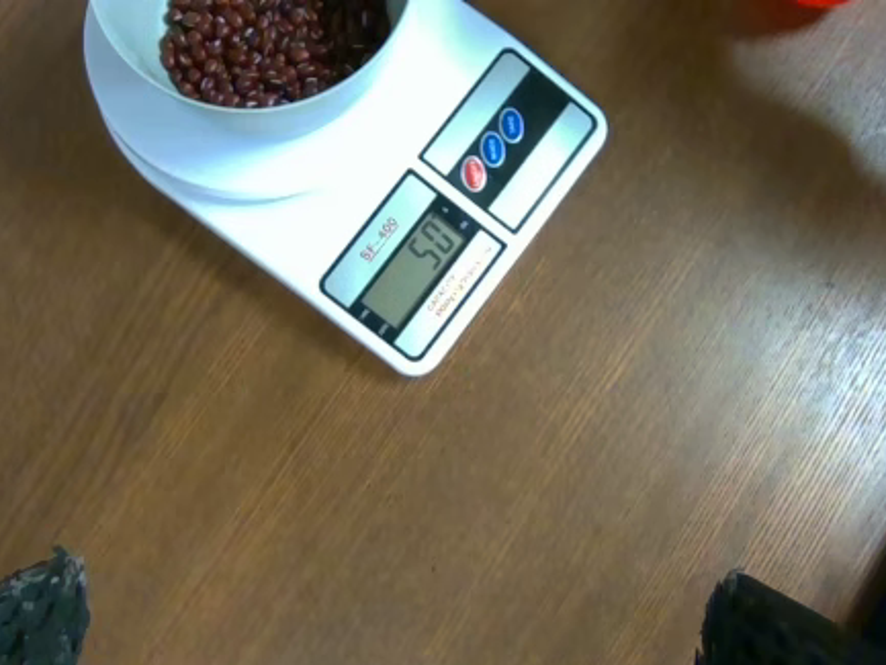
Test item: indicate whether the display is located left or right of the gripper.
right

alignment move for the white bowl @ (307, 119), in inches?
left: 1.5 in; up: 1.8 in

Does the scale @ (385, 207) lie closer than 6 in to the tips of the claw? Reply YES or NO.
NO

5 in forward along the gripper axis — would that still leave it short of the display? Reply YES or NO.
YES

how far forward along the gripper's pointing direction is the white bowl relative to the finger tips
[inches]
around 7.8 in

